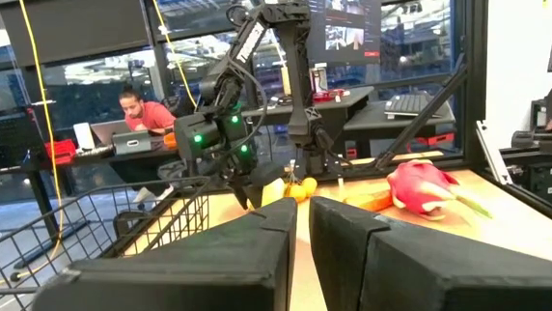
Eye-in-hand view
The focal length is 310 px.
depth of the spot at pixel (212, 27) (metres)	3.2
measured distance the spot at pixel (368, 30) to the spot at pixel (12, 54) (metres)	3.5
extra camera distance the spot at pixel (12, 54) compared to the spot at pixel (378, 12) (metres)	1.7
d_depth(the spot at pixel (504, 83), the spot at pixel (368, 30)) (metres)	1.2
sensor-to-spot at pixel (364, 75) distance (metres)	3.4
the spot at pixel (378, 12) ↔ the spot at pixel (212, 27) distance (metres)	2.3
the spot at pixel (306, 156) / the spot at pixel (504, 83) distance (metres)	2.6
